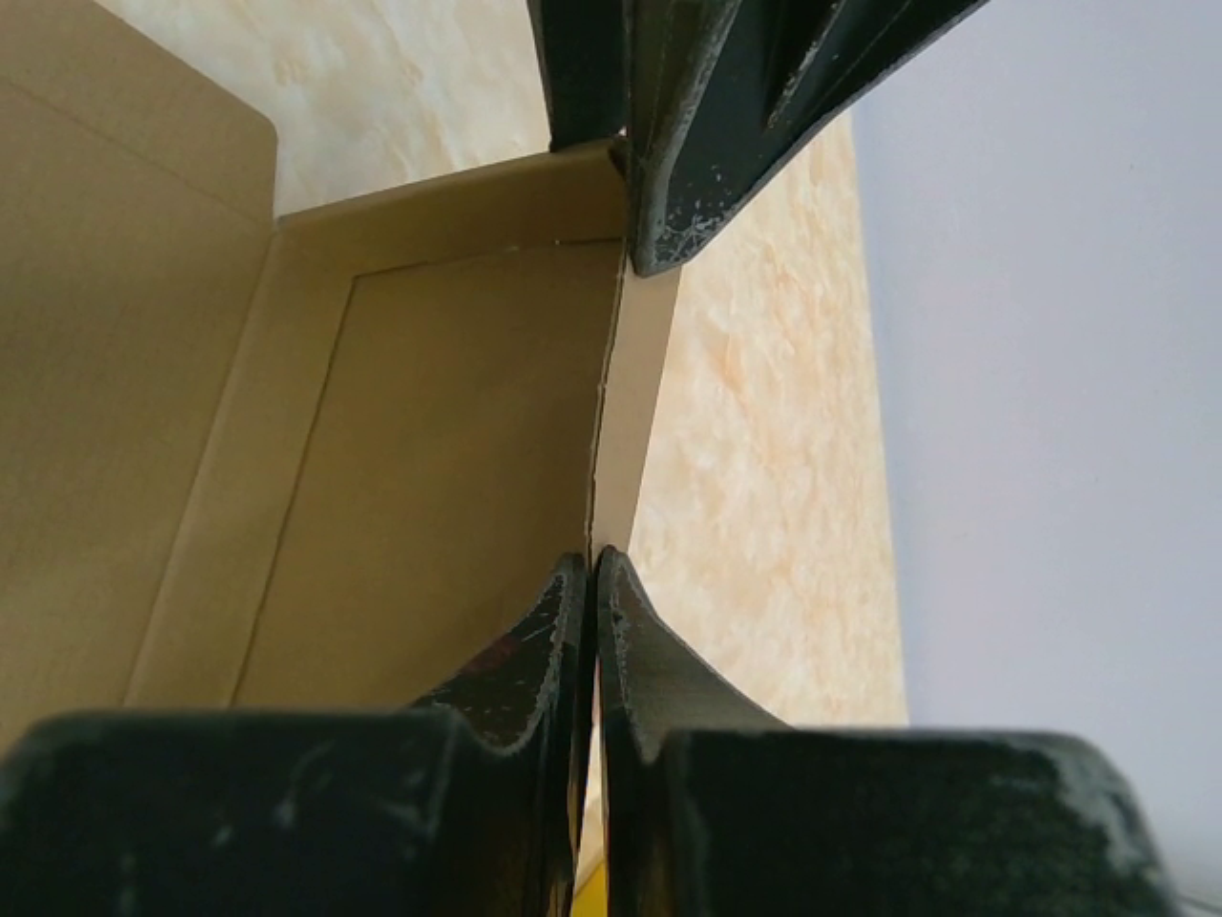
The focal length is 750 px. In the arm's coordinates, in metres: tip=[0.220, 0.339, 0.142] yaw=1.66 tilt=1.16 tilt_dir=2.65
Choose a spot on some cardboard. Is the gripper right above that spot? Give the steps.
Cardboard: at (308, 447)
Going straight down, the gripper lands at: (342, 537)
Error right in the image ≈ 0.007 m, ignoring height (the point only appears left of the landing spot because of the viewpoint)
Error up in the image ≈ 0.024 m
Image right, in the arm's axes = (cos(yaw), sin(yaw)) = (cos(1.66), sin(1.66)) = (-0.089, 0.996)
Image up, in the arm's axes = (-sin(yaw), cos(yaw)) = (-0.996, -0.089)
Move = error right * image right + error up * image up = 0.007 * (-0.089, 0.996) + 0.024 * (-0.996, -0.089) = (-0.025, 0.005) m
New position = tip + move = (0.220, 0.339) + (-0.025, 0.005) = (0.195, 0.344) m
Distance to move = sqrt((-0.025)^2 + 0.005^2) = 0.025 m
Lined up (within 0.02 m)? 0.025 >= 0.02, so no
